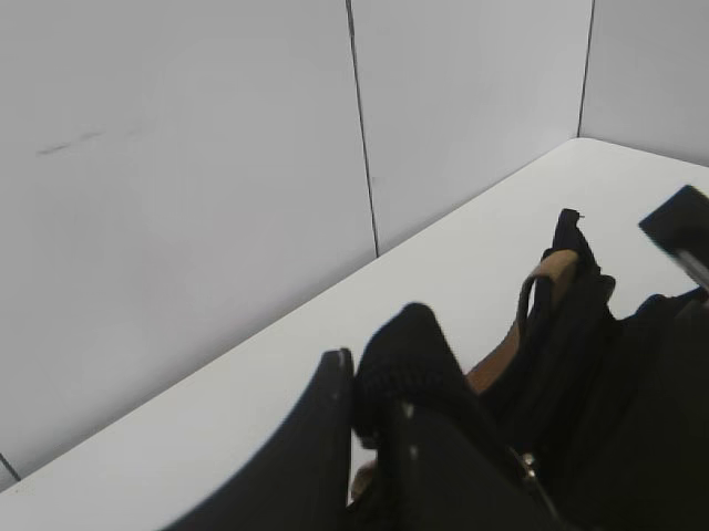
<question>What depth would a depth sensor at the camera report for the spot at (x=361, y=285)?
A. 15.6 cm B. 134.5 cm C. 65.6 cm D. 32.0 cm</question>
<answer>C</answer>
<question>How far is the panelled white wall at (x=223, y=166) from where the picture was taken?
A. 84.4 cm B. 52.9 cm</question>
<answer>B</answer>
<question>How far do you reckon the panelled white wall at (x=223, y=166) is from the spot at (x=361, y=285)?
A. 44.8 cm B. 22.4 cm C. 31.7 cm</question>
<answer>B</answer>
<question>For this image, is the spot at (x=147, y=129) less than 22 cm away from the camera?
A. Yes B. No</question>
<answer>B</answer>
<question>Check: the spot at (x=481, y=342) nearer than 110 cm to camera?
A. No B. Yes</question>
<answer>B</answer>
